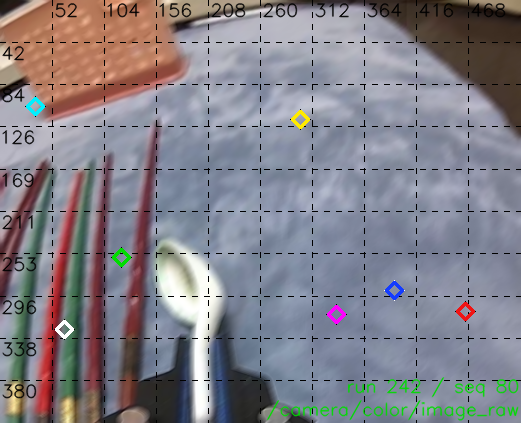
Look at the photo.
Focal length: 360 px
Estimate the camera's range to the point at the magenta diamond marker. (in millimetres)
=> about 158 millimeters
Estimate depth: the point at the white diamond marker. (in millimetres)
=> about 173 millimeters
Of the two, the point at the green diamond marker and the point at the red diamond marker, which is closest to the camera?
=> the point at the red diamond marker
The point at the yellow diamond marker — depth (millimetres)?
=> about 263 millimeters
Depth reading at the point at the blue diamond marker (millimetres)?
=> about 161 millimeters
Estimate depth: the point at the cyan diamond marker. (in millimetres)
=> about 439 millimeters
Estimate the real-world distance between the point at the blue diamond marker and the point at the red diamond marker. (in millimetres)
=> about 38 millimeters
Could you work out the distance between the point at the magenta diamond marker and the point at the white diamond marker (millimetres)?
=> about 148 millimeters
